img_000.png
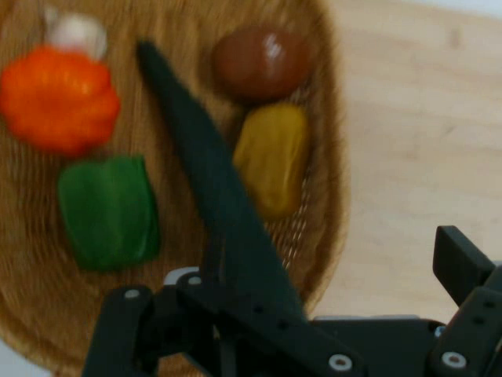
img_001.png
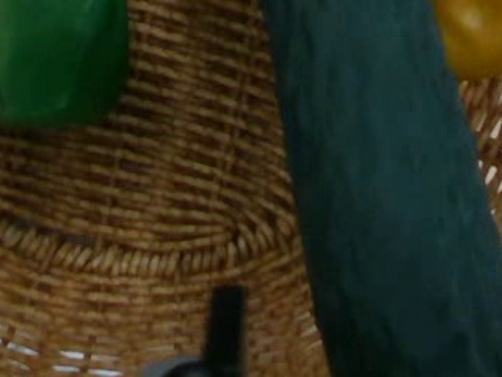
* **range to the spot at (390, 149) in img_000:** 0.416 m
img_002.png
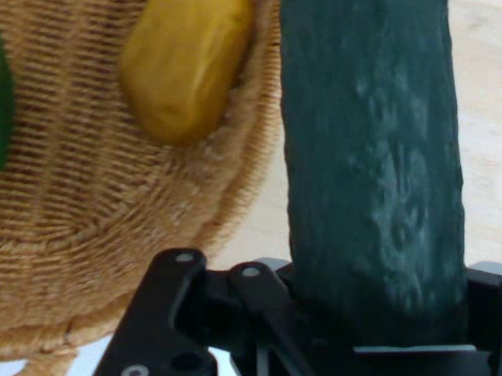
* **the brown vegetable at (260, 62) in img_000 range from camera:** 0.359 m
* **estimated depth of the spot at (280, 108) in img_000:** 0.355 m
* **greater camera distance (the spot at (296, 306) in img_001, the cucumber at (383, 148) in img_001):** the spot at (296, 306) in img_001
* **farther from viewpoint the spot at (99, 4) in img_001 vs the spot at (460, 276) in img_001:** the spot at (99, 4) in img_001
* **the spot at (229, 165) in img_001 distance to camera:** 0.258 m
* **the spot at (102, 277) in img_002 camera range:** 0.349 m
